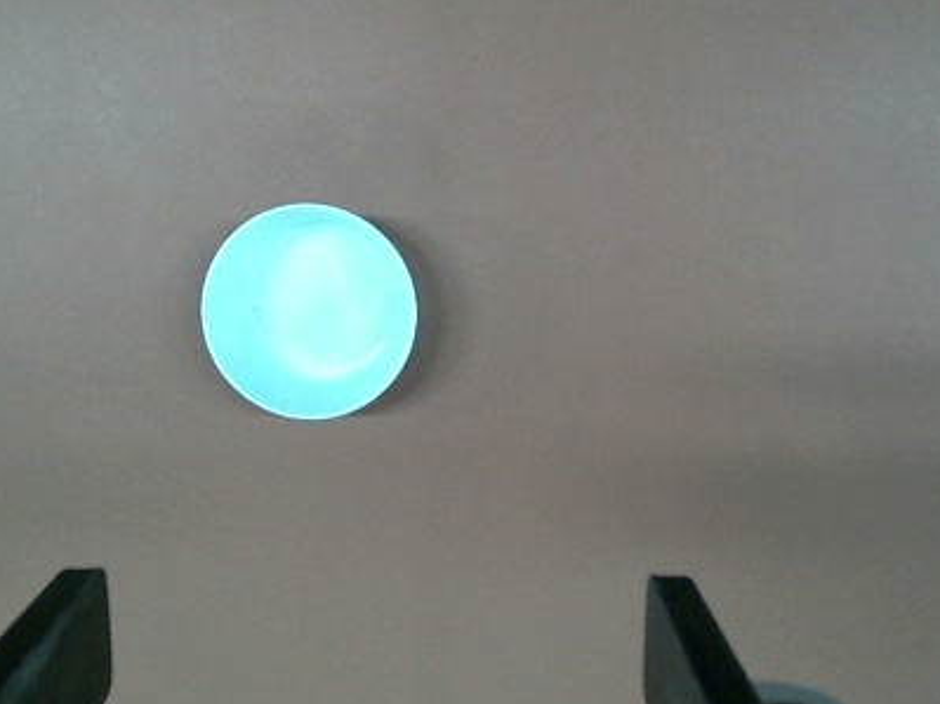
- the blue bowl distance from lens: 542 millimeters
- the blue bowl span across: 123 millimeters
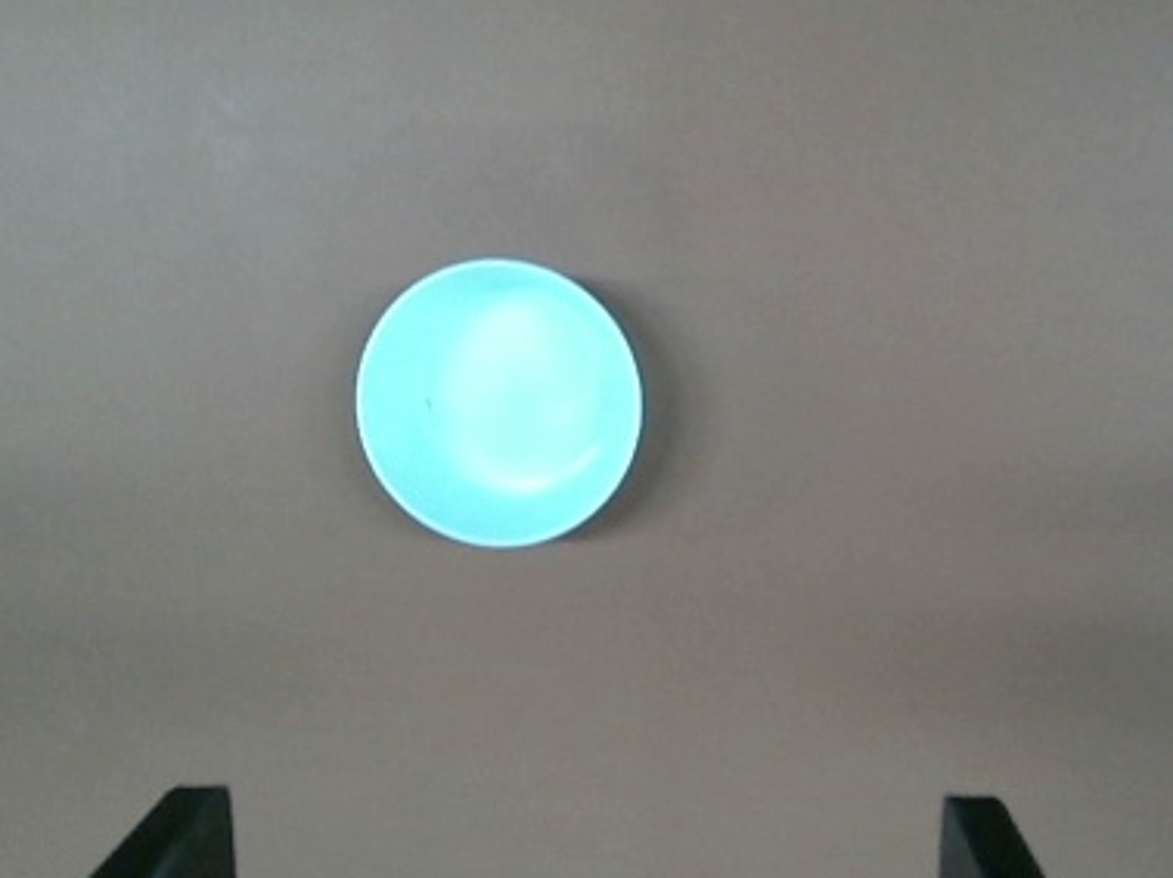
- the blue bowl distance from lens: 540 millimeters
